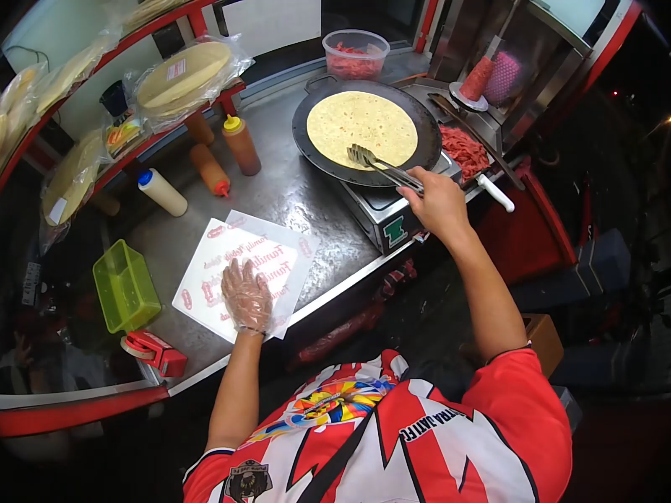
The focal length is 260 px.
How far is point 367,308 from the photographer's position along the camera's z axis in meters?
1.033

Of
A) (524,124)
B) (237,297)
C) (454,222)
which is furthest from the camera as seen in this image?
(524,124)

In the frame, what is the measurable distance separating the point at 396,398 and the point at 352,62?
87.6cm

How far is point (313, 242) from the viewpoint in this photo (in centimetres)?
61.3

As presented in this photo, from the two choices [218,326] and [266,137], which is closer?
[218,326]

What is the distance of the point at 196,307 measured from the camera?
557mm

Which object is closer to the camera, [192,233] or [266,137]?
[192,233]

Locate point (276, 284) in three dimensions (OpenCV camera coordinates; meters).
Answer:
(-0.135, 0.077, 0.581)

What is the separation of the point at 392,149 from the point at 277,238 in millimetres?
338

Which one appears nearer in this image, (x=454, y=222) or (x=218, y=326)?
(x=454, y=222)

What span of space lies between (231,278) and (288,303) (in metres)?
0.143

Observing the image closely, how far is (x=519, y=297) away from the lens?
3.493ft

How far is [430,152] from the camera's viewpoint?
0.512m

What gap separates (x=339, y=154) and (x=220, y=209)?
0.359m

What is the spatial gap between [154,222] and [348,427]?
73.5cm

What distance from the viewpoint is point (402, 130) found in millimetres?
538

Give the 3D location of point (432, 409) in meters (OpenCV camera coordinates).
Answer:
(0.115, 0.186, 0.248)

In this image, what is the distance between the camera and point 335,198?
648 mm

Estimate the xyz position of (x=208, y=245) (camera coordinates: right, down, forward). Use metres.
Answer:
(-0.322, -0.017, 0.600)

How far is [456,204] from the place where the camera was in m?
0.360

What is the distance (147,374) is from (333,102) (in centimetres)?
83.5

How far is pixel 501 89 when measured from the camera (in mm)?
582

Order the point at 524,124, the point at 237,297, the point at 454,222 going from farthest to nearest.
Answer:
1. the point at 524,124
2. the point at 237,297
3. the point at 454,222
